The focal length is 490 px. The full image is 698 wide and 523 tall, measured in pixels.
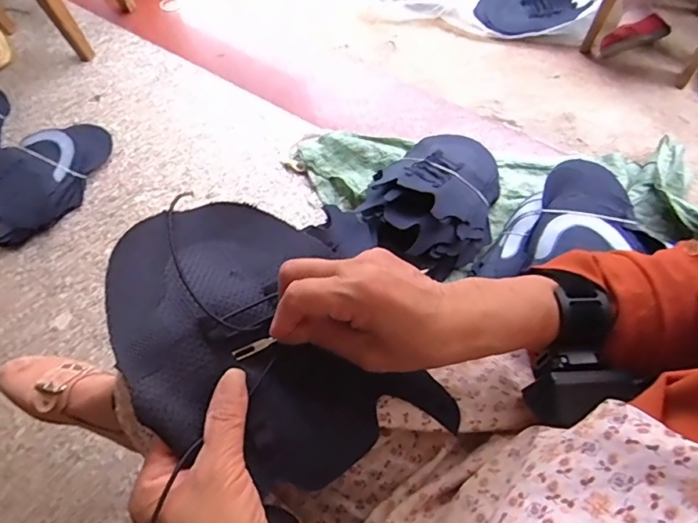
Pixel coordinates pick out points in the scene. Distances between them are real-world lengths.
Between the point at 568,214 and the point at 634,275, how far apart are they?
0.54 meters

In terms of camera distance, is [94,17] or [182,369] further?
[94,17]

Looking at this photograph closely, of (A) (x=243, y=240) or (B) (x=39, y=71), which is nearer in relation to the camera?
(A) (x=243, y=240)

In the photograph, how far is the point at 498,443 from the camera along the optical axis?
325mm

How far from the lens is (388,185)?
0.88 m

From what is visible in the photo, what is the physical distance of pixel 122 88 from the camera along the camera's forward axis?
3.893ft

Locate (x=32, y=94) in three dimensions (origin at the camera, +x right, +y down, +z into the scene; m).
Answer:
(-0.773, -0.411, 1.201)

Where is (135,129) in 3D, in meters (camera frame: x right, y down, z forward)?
(-0.489, -0.304, 1.122)

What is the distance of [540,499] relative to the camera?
0.805 feet

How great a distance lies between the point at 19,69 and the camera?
1.24 meters

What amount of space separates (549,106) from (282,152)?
61.5 cm

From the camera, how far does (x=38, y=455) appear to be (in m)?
0.85

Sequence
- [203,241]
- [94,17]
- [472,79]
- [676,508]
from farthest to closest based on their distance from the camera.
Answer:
[94,17] > [472,79] > [203,241] > [676,508]

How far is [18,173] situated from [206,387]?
97.0cm

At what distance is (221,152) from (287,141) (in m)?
0.15

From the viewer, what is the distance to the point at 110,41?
1264 millimetres

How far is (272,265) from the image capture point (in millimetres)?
362

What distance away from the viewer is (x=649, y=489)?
8.67 inches

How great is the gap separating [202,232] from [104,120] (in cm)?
95.9

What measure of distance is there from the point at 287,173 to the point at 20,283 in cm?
56.3

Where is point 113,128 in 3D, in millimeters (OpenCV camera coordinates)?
(-541, -308, 1130)

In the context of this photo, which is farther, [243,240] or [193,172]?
[193,172]

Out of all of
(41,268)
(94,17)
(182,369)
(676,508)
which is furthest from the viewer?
(94,17)
